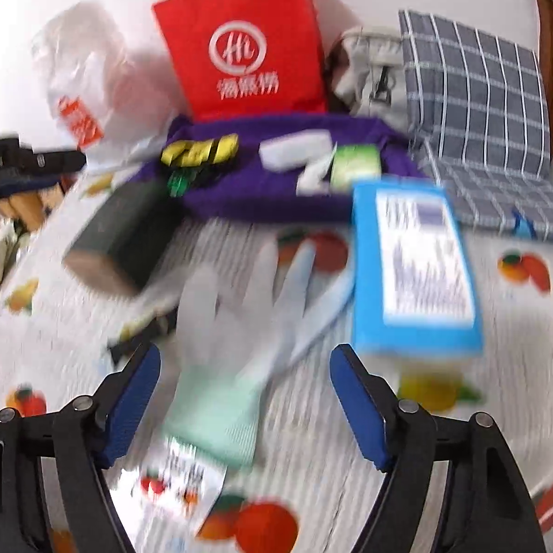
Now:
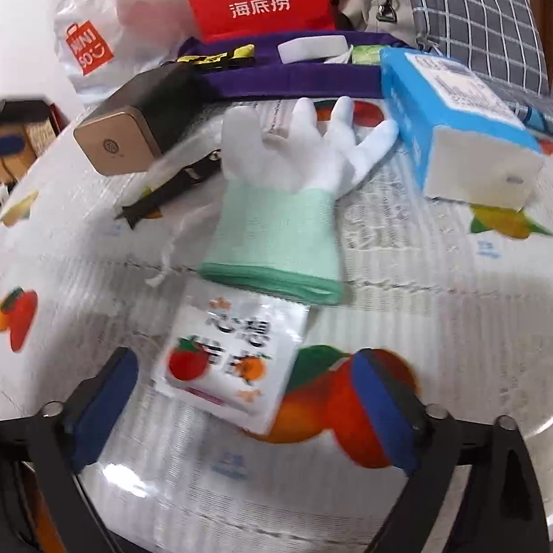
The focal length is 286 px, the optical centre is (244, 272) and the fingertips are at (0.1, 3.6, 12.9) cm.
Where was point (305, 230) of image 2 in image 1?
[233, 418]
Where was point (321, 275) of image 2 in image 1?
[237, 455]
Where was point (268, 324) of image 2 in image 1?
[202, 473]
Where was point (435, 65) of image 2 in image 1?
[405, 217]
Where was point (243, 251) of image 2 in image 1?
[189, 424]
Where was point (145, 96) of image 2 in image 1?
[121, 235]
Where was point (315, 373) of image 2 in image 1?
[228, 510]
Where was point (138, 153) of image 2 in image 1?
[117, 287]
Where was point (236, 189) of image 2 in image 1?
[187, 375]
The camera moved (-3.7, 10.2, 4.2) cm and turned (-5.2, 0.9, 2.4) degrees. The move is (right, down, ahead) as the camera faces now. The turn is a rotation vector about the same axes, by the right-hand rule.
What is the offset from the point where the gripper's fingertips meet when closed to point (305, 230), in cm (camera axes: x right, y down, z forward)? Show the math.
In image 1: (233, 418)
Lens distortion: too large to triangulate
Estimated depth: about 13.8 cm
Right of the camera = (x - centre x) * depth / focal length = (305 - 244) * 13.8 / 286 = 2.9 cm
Down from the camera = (y - centre y) * depth / focal length = (230 - 272) * 13.8 / 286 = -2.0 cm
Offset = (right, down, depth) - fingertips = (2.9, -2.0, 13.8) - (0.1, 3.6, 12.9) = (2.8, -5.6, 0.9) cm
Would closing now pinch that exact spot? no
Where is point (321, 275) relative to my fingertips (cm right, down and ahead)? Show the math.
In image 1: (237, 455)
Lens distortion: too large to triangulate
Estimated depth: about 12.6 cm
Right of the camera = (x - centre x) * depth / focal length = (321 - 244) * 12.6 / 286 = 3.4 cm
Down from the camera = (y - centre y) * depth / focal length = (275 - 272) * 12.6 / 286 = 0.1 cm
Offset = (right, down, depth) - fingertips = (3.4, 0.1, 12.6) - (0.1, 3.6, 12.9) = (3.3, -3.5, -0.3) cm
Would closing now pinch that exact spot? no
